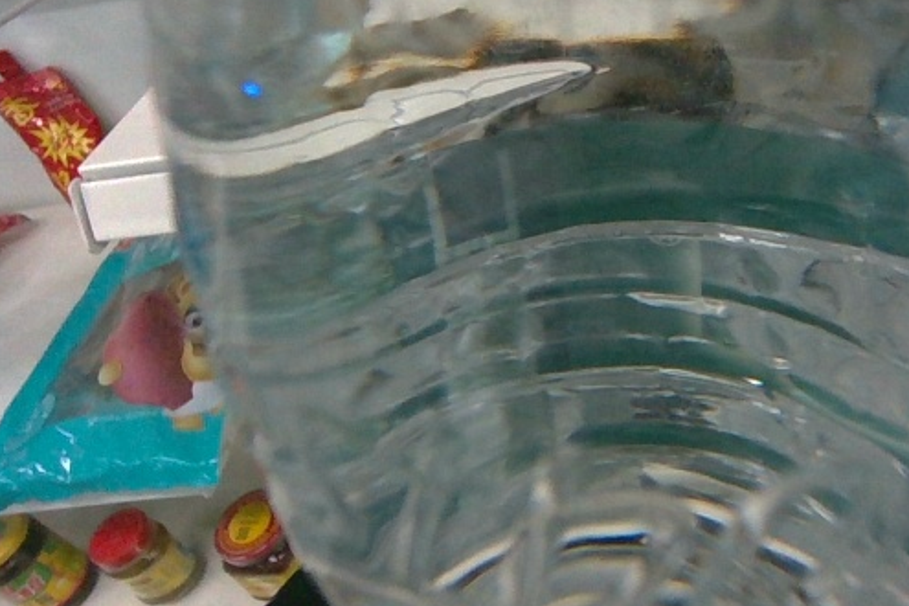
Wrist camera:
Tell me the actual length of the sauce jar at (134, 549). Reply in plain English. End to end, the sauce jar at (134, 549) spans about 110 mm.
